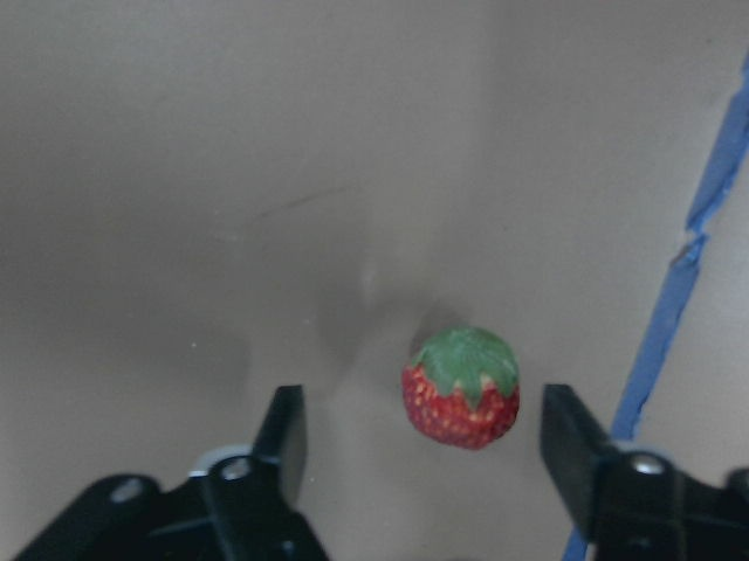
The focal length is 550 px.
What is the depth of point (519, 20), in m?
0.123
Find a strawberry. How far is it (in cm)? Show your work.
Pixel: (461, 390)
Opposite edges: (460, 327), (460, 447)
Span in pixels = 447 - 327 = 120 px
Physical span ≈ 3.1 cm
Depth = focal length * physical span / span in pixels = 550 * 3.1 / 120 = 14.2 cm
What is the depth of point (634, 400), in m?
0.176
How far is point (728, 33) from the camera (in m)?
0.129
